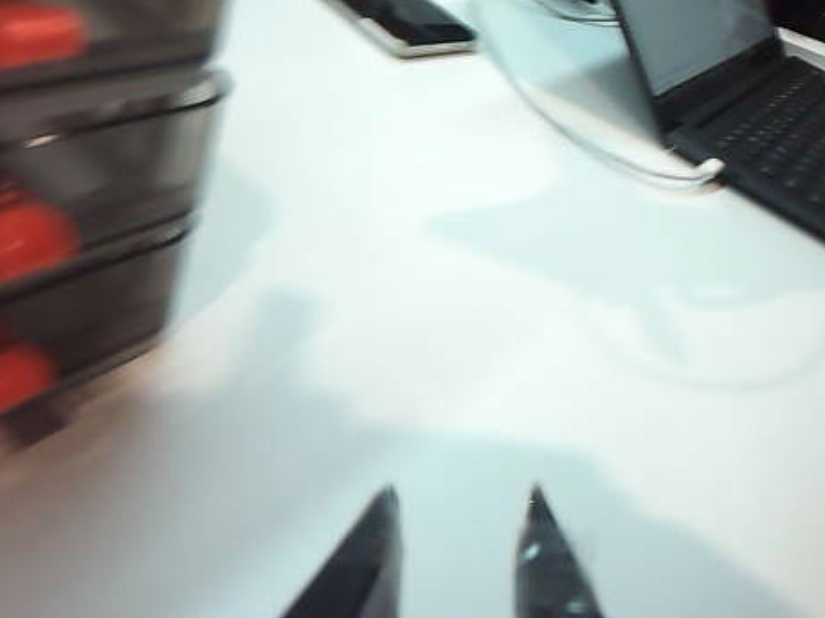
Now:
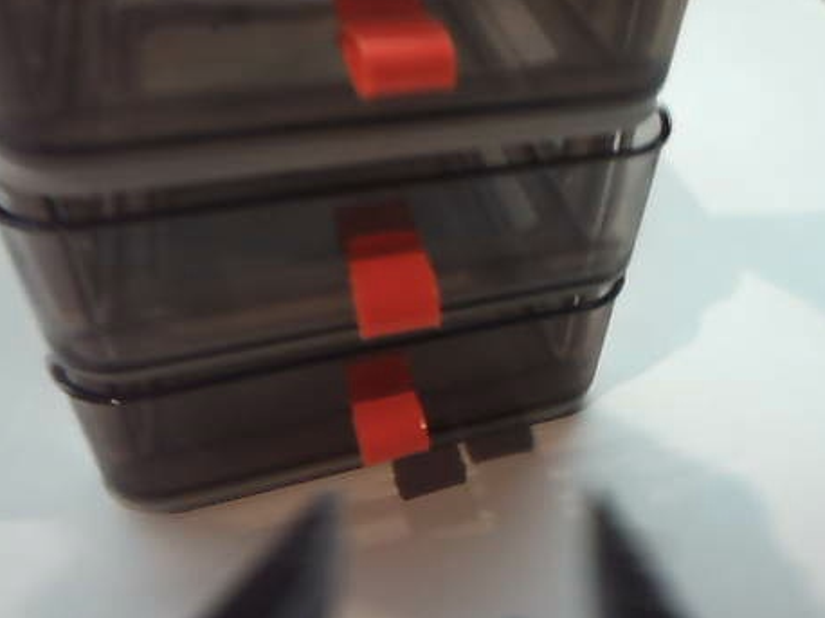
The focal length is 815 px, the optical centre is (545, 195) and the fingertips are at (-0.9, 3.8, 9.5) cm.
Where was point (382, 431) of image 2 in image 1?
out of view
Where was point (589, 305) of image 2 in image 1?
[166, 243]
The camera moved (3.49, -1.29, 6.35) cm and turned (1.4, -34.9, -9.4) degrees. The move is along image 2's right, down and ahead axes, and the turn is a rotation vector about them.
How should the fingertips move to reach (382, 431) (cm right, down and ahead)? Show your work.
Match in image 1: out of view, so can't triangulate
Depth ≈ 18.7 cm
Right of the camera = (x − centre x) × depth ÷ focal length = (382 − 545) × 18.7 ÷ 815 = -3.7 cm
Down from the camera = (y − centre y) × depth ÷ focal length = (431 − 195) × 18.7 ÷ 815 = 5.4 cm
From the fingertips = (right, down, depth) − fingertips = (-3.7, 5.4, 18.7) − (-0.9, 3.8, 9.5) = (-2.8, 1.6, 9.2) cm
Between the fingers? no
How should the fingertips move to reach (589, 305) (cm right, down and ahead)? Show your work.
Match in image 1: (166, 243)
Lens distortion: small
Without the rotation = (166, 243) rotated by (-1.4, 34.9, 9.4) degrees = (682, 241)
Parallax in x = 682 − 589 = 93 px
Pixels from centre = 682 − 545 = 137 px
Depth = (focal length × move right − pixels from centre × move ahead) ÷ parallax = (815 × 3.49 − 137 × 6.35) ÷ 93 = (2844.35 − 869.95) ÷ 93 = 1974.4 ÷ 93 = 21.2 cm
Right of the camera = (x − centre x) × depth ÷ focal length = (589 − 545) × 21.2 ÷ 815 = 1.1 cm
Down from the camera = (y − centre y) × depth ÷ focal length = (305 − 195) × 21.2 ÷ 815 = 2.9 cm
From the fingertips = (right, down, depth) − fingertips = (1.1, 2.9, 21.2) − (-0.9, 3.8, 9.5) = (2.0, -0.9, 11.7) cm
Between the fingers? no
